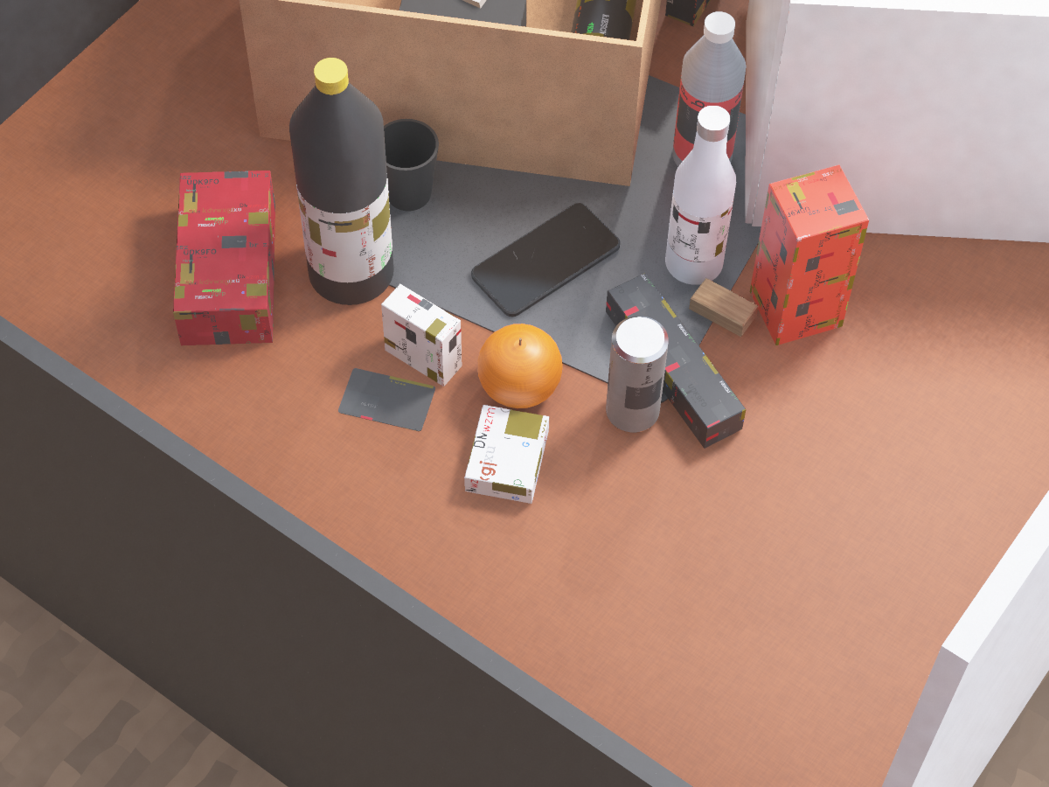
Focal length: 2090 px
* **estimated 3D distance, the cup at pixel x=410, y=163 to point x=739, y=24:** 0.4 m
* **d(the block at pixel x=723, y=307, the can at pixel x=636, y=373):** 0.2 m
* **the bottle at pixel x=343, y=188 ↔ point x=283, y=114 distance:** 0.3 m
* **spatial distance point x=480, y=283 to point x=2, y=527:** 0.7 m
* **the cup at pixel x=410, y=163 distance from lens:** 2.2 m
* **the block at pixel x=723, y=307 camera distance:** 2.1 m
